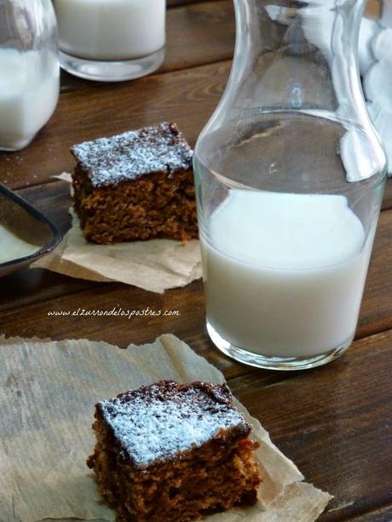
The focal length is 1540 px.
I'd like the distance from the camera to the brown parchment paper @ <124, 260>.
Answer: Maybe 780 mm.
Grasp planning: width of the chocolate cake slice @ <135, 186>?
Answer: Just about 61 mm.
